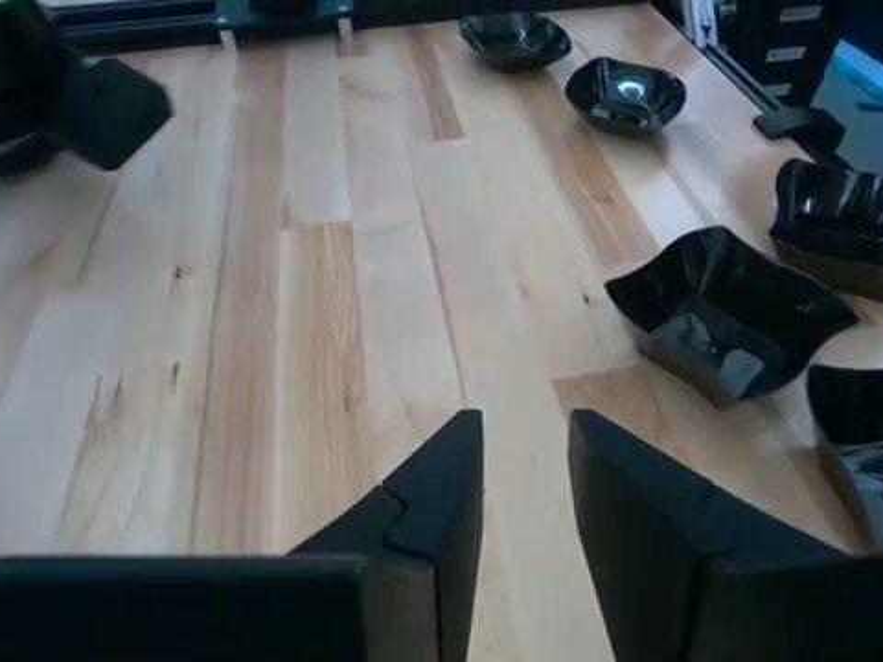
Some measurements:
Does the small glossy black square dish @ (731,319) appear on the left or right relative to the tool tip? Right, I think.
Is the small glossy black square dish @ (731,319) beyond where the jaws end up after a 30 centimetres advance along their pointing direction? no
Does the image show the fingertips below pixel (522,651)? No.
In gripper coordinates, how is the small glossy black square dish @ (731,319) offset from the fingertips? It's 12.2 centimetres to the right, 4.1 centimetres down and 19.6 centimetres forward in the gripper's frame.
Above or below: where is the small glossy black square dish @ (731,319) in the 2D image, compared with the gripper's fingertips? The small glossy black square dish @ (731,319) appears above the gripper's fingertips in the 2D image.
